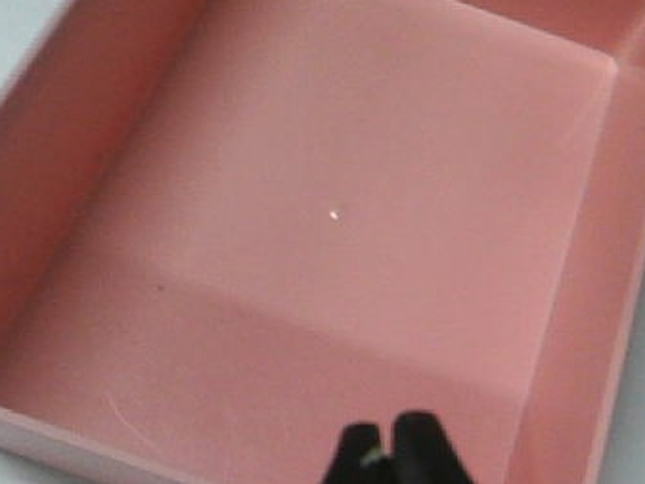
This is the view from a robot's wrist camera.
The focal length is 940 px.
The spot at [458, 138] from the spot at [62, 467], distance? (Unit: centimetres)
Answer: 23.8 cm or so.
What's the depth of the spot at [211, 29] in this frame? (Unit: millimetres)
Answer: Around 483 mm.
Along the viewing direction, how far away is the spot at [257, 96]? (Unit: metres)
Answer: Estimated at 0.467 m.
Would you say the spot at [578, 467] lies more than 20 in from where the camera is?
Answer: No
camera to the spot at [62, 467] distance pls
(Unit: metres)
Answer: 0.366 m.
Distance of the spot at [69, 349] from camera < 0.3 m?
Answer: No
